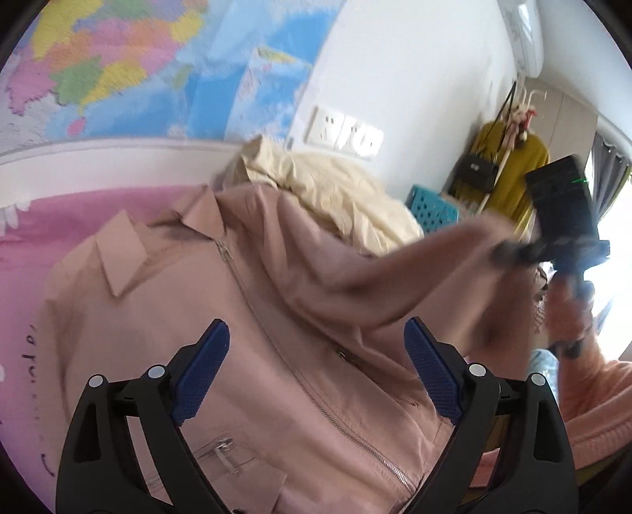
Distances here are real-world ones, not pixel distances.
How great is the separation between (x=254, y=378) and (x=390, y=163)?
73.2 cm

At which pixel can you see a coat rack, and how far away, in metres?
[489, 193], 0.945 metres

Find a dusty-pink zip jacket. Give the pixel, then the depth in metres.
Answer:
(245, 339), 0.255 metres

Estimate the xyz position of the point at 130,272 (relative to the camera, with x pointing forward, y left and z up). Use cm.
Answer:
(24.0, 23.5, -2.1)

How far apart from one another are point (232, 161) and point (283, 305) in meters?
0.297

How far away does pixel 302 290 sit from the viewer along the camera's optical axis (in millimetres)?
297

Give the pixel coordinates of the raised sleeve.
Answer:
(395,273)

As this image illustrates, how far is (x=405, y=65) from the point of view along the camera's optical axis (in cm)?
47.9

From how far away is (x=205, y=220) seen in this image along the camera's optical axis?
0.325m

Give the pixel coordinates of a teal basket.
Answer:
(432, 207)

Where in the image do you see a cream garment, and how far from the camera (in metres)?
(347, 193), 0.448 metres

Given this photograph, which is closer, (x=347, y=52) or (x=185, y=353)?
(x=185, y=353)

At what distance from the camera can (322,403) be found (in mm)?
241

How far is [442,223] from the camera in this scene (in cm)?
84.6

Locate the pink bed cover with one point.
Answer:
(47, 222)

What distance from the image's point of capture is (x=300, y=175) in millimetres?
414

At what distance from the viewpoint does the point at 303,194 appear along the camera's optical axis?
412mm

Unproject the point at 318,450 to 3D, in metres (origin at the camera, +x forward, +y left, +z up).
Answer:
(0.190, -0.002, -0.199)

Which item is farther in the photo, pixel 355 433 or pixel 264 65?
pixel 264 65

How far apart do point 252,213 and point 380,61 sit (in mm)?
494

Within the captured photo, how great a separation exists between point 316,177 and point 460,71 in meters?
0.809

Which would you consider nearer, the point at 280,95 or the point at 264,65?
the point at 264,65

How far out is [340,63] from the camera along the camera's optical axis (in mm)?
393
